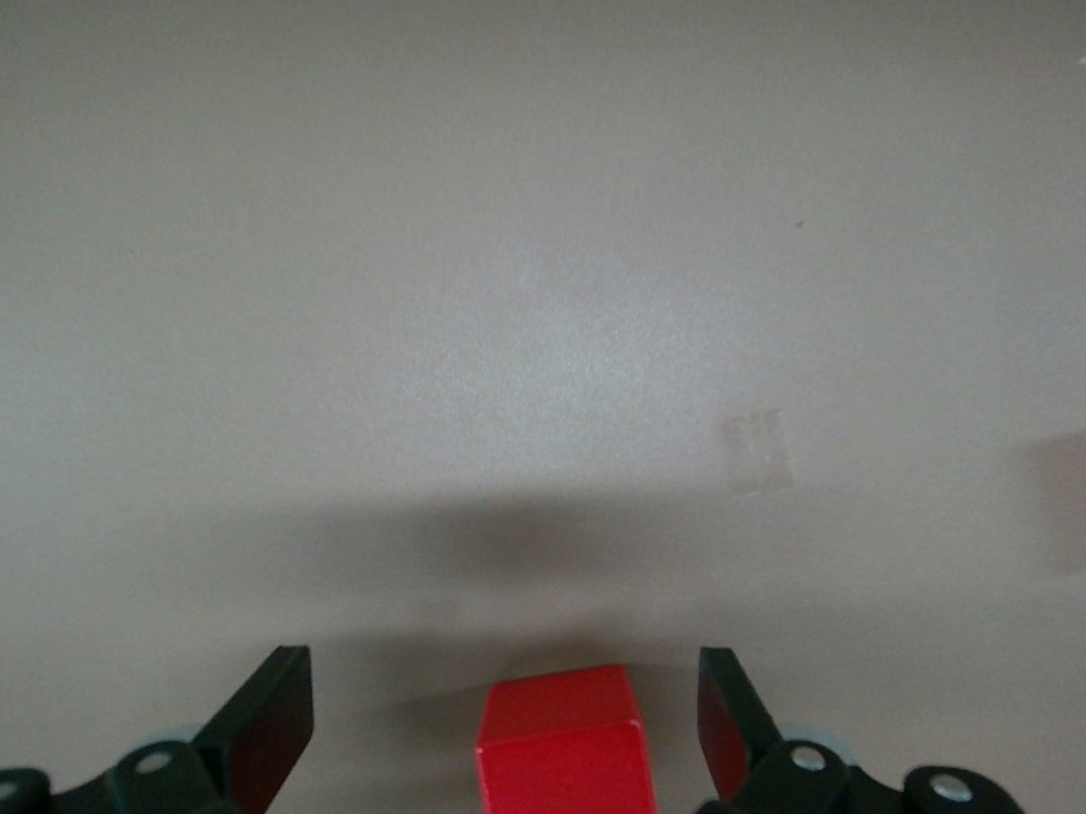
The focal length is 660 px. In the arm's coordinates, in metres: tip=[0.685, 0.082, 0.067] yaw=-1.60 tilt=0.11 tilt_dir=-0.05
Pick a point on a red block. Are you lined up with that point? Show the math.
Red block: pixel (560, 750)
Going straight down, the gripper lands at: (520, 589)
Error right in the image: about 0.014 m
Error up in the image: about -0.037 m
Image right, in the arm's axes = (cos(yaw), sin(yaw)) = (cos(-1.60), sin(-1.60)) = (-0.029, -1.000)
Image up, in the arm's axes = (-sin(yaw), cos(yaw)) = (1.000, -0.029)
Move = error right * image right + error up * image up = 0.014 * (-0.029, -1.000) + (-0.037) * (1.000, -0.029) = (-0.037, -0.013) m
Goal = tip + move = (0.685, 0.082) + (-0.037, -0.013) = (0.648, 0.069) m
Distance to move = sqrt((-0.037)^2 + (-0.013)^2) = 0.039 m
Lined up (within 0.02 m)? 0.039 >= 0.02, so no
